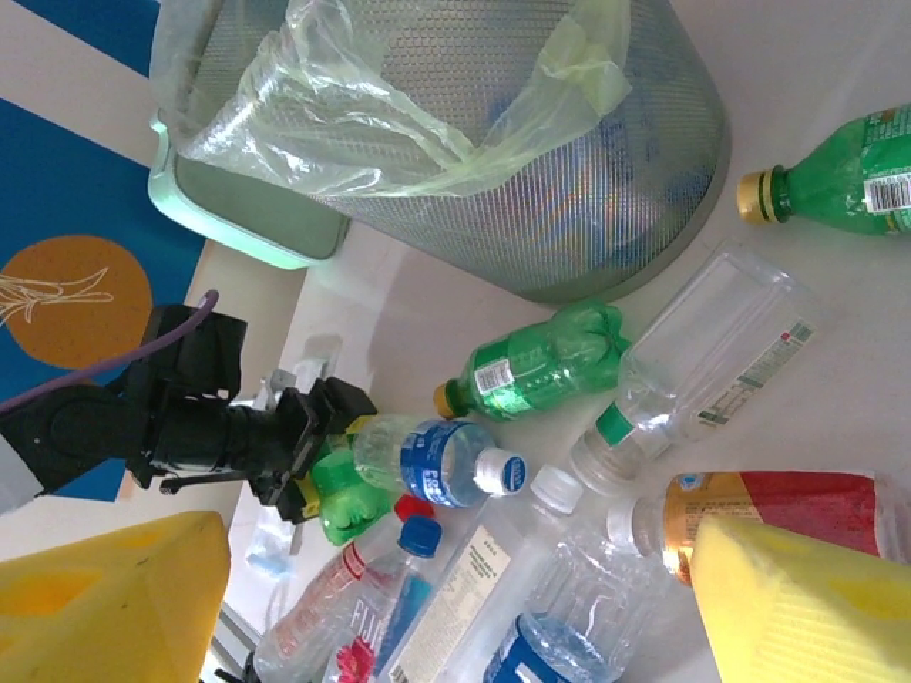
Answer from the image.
What's the distance from my viewpoint to the green bottle at pixel 564,356?
Answer: 361 mm
Operator question: is the green bottle at pixel 564,356 on the right of the gripper?
Answer: yep
